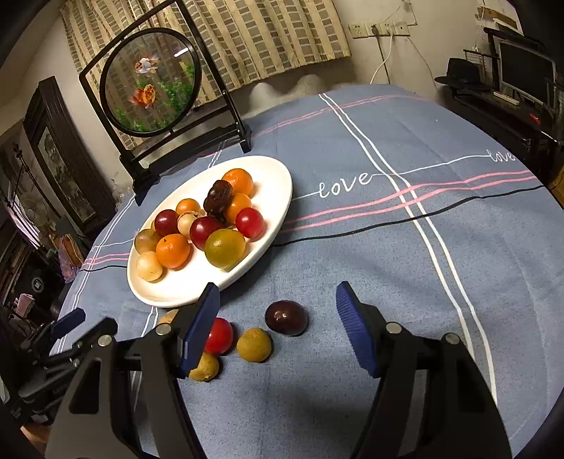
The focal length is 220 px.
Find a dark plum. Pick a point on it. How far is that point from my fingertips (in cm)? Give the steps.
Where the fingertips would meet: pixel (281, 290), depth: about 12.9 cm
Dark plum: pixel (285, 317), depth: about 14.1 cm
Forward = object depth - fingertip depth = 14.1 - 12.9 = 1.2 cm
Right of the fingertips: about 0.3 cm
Down from the fingertips: about 2.3 cm
Straight-line distance = sqrt(forward^2 + right^2 + down^2) = sqrt(1.2^2 + 0.3^2 + 2.3^2) = 2.6 cm
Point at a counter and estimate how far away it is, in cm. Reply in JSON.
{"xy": [388, 281], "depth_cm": 14.9}
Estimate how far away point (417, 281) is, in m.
0.138
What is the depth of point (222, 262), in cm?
19.8
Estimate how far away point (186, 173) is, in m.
0.483
